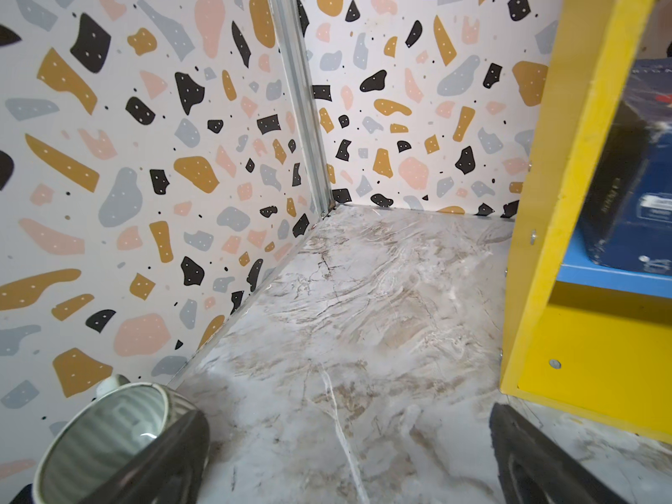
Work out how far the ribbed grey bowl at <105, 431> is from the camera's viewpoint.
Somewhere near 0.237 metres.
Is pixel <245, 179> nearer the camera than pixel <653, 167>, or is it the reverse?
That's pixel <653, 167>.
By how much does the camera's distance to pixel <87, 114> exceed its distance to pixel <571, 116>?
About 0.153 metres.
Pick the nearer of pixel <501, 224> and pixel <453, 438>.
I'd say pixel <453, 438>.
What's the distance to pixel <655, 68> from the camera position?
It's about 0.222 metres away.
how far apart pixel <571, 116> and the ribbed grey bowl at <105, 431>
Close to 0.385 metres.
